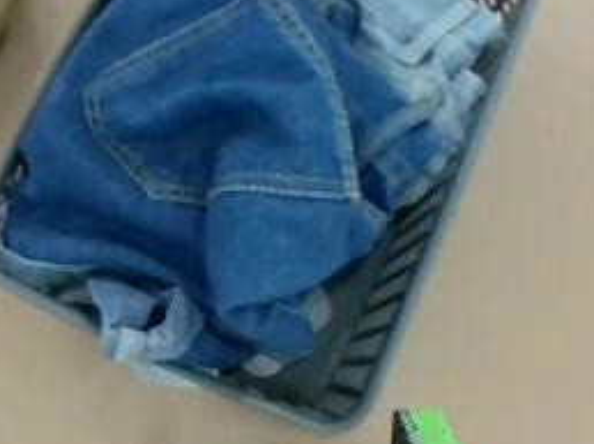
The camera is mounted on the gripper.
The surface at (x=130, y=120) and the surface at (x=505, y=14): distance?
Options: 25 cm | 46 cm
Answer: 25 cm
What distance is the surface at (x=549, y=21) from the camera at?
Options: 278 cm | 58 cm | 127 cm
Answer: 58 cm
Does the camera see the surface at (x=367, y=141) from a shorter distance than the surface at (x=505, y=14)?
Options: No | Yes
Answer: Yes
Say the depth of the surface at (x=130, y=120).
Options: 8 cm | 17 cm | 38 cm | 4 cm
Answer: 38 cm
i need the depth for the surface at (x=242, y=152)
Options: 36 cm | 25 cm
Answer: 36 cm
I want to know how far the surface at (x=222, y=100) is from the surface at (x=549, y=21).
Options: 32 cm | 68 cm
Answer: 32 cm
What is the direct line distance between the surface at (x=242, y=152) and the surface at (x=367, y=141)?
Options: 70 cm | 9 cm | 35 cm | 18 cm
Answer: 9 cm
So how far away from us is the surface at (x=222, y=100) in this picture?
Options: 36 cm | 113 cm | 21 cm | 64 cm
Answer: 36 cm
